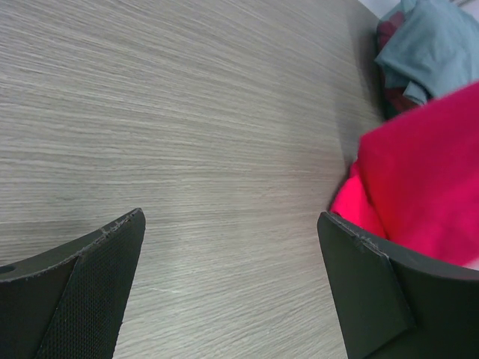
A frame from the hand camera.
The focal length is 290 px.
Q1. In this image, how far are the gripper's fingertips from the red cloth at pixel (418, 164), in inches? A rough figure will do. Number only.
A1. 11

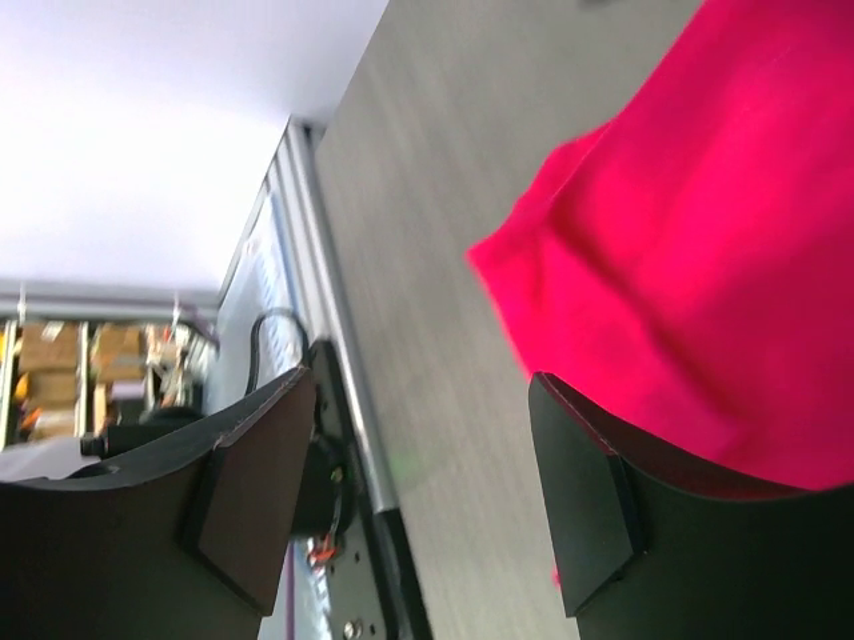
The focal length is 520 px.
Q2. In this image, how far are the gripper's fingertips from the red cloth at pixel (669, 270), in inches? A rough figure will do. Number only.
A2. 3

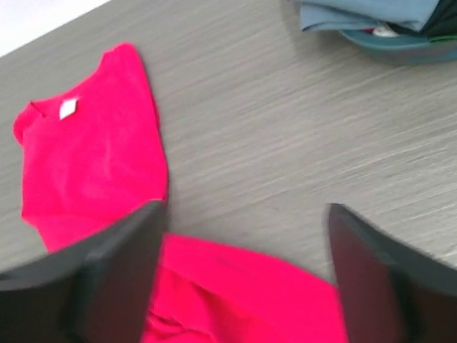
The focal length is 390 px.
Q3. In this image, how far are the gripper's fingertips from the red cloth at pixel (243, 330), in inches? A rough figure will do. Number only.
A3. 10

